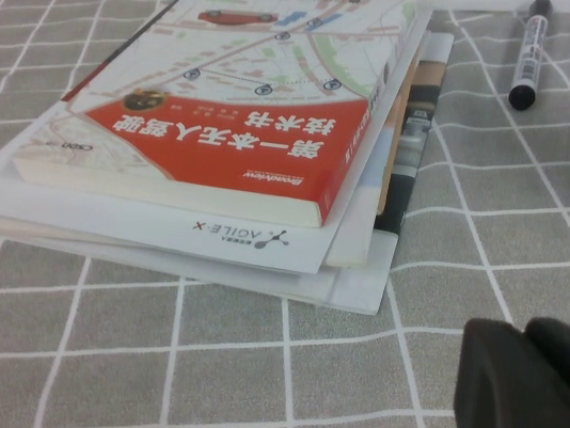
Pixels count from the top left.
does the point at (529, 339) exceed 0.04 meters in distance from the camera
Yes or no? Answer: Yes
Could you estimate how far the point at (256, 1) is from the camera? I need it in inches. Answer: 19.1 inches
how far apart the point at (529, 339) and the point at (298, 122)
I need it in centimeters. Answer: 26.1 centimeters
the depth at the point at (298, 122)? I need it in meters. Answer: 0.354 meters
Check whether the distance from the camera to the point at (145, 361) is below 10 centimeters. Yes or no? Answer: No
